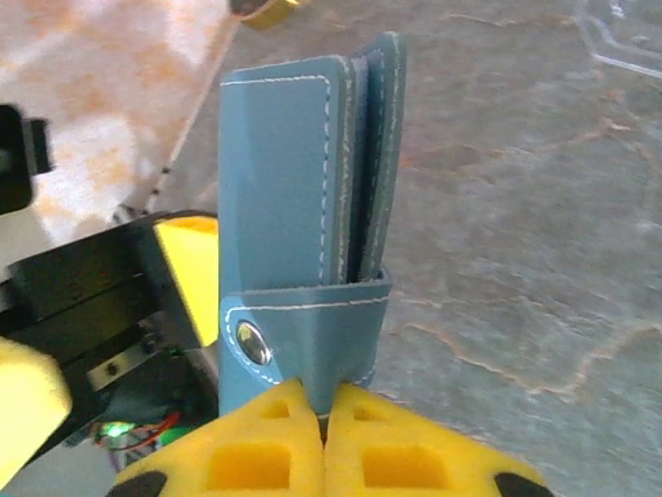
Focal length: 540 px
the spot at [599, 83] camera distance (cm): 25.2
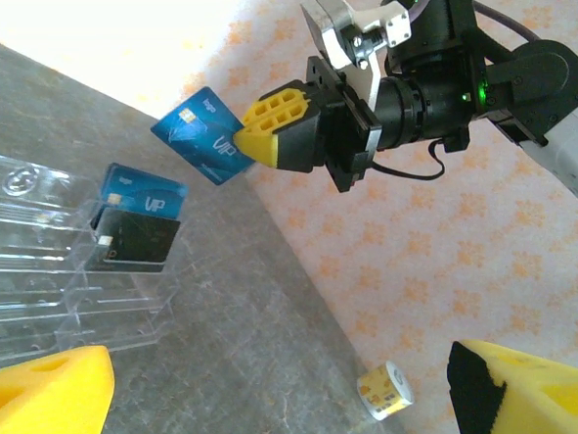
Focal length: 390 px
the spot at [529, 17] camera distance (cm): 74.6
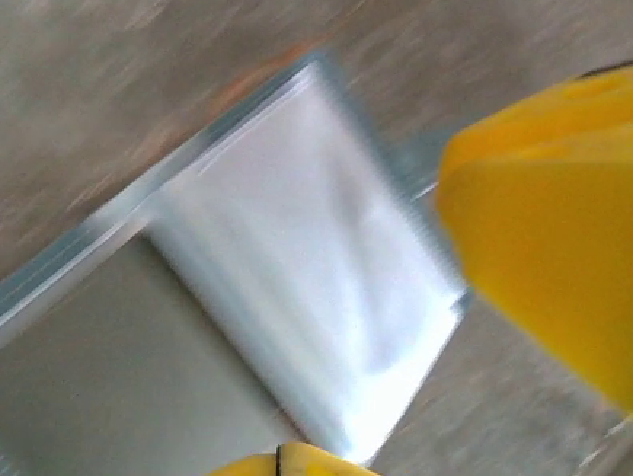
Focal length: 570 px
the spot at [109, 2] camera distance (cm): 14.6
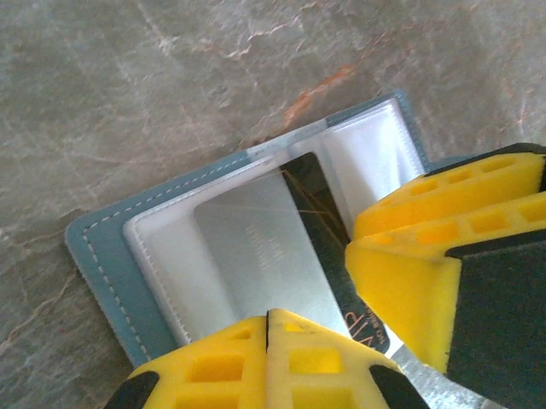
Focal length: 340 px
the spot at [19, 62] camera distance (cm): 8.4
